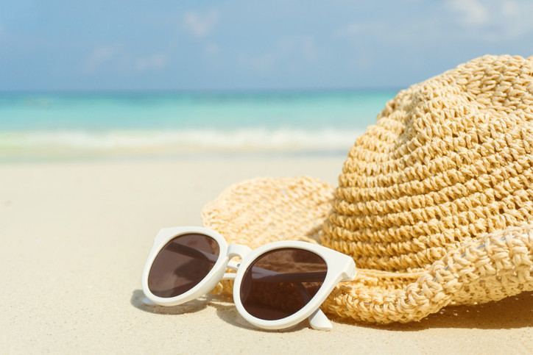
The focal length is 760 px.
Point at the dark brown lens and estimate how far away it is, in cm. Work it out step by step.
Location: (281, 282)
Opposite edges: (242, 304), (323, 259)
Size in pixels = sqrt((323 - 242)^2 + (304 - 259)^2) = 93 px
Physical size ≈ 5.8 cm
Depth = focal length * physical size / size in pixels = 760 * 5.8 / 93 = 47.4 cm
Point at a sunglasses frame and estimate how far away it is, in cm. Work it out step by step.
Location: (247, 257)
Opposite edges: (146, 263), (352, 279)
Size in pixels = sqrt((352 - 146)^2 + (279 - 263)^2) = 207 px
Physical size ≈ 13.0 cm
Depth = focal length * physical size / size in pixels = 760 * 13.0 / 207 = 47.7 cm
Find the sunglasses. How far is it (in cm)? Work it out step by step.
Location: (255, 277)
Opposite edges: (146, 262), (353, 278)
Size in pixels = sqrt((353 - 146)^2 + (278 - 262)^2) = 208 px
Physical size ≈ 13.1 cm
Depth = focal length * physical size / size in pixels = 760 * 13.1 / 208 = 47.9 cm
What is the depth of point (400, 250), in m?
0.488
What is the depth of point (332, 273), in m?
0.457
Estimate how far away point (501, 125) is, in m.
0.467
